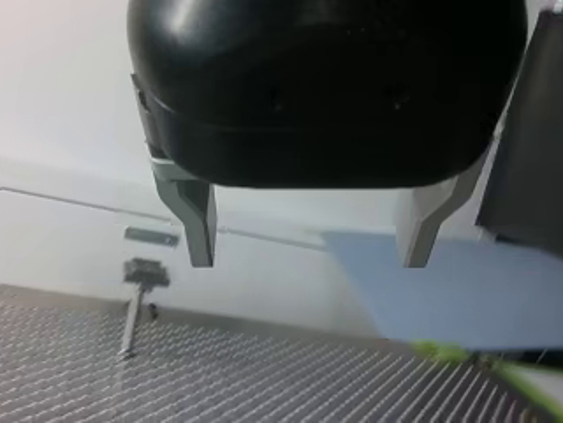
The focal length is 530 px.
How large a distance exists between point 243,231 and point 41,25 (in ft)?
2.036

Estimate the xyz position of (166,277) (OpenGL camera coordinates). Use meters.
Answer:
(-0.117, -0.067, -0.536)

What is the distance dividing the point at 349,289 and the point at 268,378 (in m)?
0.708

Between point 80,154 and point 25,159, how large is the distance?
4.56 inches

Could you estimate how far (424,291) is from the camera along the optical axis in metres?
1.075

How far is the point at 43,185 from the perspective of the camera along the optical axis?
45.57 inches

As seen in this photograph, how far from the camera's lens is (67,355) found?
1.808 feet

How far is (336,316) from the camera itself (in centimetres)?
130.0

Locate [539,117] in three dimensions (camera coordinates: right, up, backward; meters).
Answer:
(0.699, 0.255, -1.484)

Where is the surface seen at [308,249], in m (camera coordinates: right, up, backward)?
(0.064, -0.089, -1.258)

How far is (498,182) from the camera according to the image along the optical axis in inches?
62.20

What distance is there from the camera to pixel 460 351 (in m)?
0.860

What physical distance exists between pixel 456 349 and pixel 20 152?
38.82 inches

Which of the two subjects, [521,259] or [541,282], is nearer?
[541,282]

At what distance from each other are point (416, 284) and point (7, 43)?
39.07 inches

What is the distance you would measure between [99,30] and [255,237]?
0.579 m

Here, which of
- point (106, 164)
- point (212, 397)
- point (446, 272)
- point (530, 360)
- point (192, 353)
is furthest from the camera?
point (106, 164)

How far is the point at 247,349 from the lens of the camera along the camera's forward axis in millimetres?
678

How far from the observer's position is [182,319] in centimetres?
71.9

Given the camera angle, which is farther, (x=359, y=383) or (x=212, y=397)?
(x=359, y=383)

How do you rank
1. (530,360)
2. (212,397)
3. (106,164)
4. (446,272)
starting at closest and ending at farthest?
1. (212,397)
2. (530,360)
3. (446,272)
4. (106,164)

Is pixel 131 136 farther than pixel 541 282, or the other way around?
pixel 131 136

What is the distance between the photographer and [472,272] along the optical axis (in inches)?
47.26
